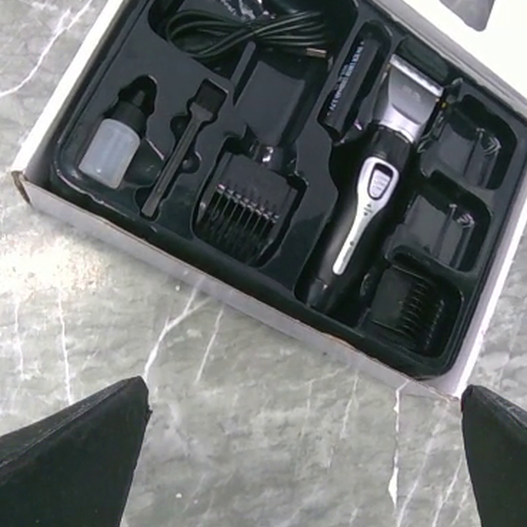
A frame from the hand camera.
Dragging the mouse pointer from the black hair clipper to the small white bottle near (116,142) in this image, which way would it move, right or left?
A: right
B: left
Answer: B
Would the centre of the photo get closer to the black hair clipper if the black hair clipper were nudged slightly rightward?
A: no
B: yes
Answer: A
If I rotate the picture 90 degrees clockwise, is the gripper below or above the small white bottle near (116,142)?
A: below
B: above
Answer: A
